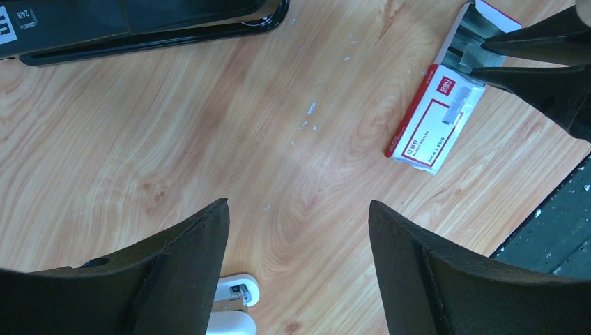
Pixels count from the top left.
the red-and-white box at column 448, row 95 depth from viewpoint: 7.8 in.
the red-and-white box left-right relation to gripper: Right.
the black stapler at column 56, row 31 left/right of gripper: Left.
